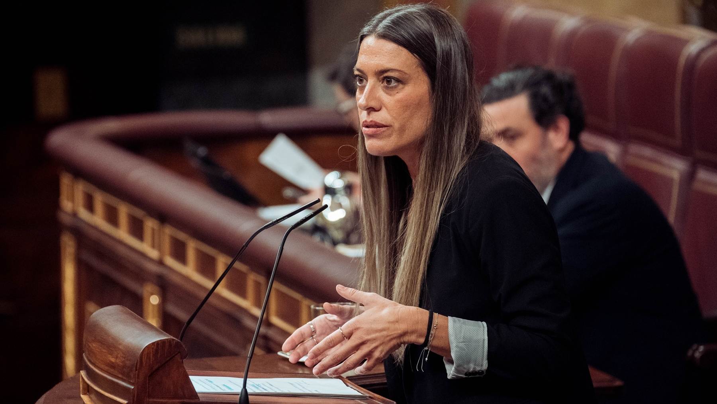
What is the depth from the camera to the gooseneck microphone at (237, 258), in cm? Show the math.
Opposite edges: (317, 199), (179, 337)
True size parallel to the image plane ≈ 28.2 cm
Size in the image = √((317 − 179)² + (337 − 199)²) = 195 px
Focal length ≈ 4740 px
Distance = focal length × true size ÷ size in the image = 4740 × 28.2 ÷ 195 = 685.5 cm
